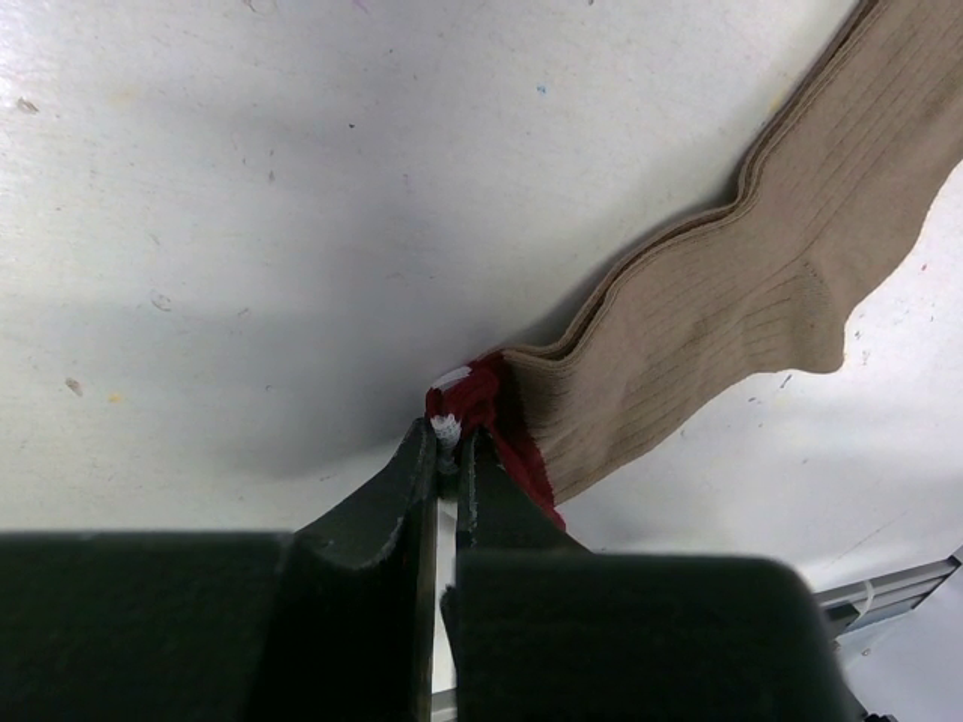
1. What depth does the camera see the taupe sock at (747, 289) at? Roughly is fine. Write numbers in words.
seventeen centimetres
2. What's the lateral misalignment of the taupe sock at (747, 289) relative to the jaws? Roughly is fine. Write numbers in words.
eight centimetres to the right
